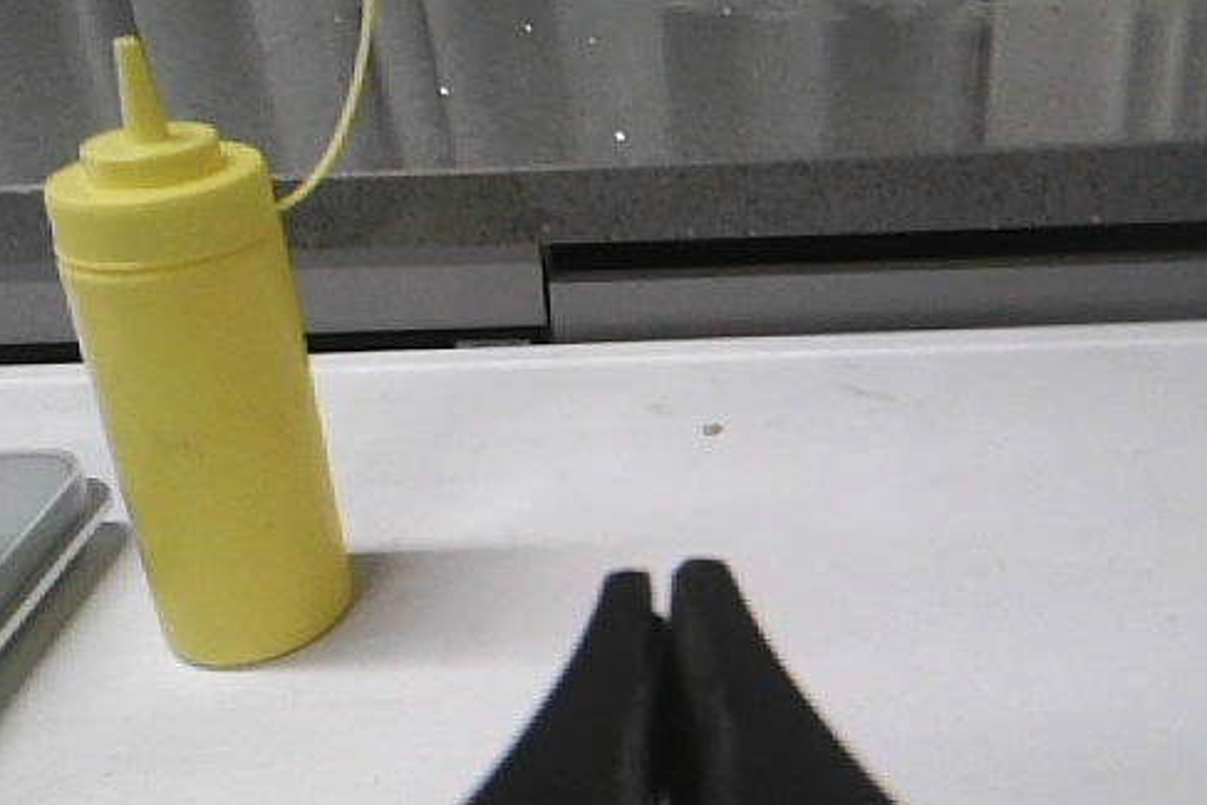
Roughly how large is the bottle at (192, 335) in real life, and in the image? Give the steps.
Real size ≈ 18.8 cm
Edge pixels: (119, 41), (272, 653)
Size in pixels = sqrt((272 - 119)^2 + (653 - 41)^2) = 631 px
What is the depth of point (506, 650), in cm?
39.9
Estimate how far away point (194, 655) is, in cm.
38.6
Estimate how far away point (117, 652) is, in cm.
41.0
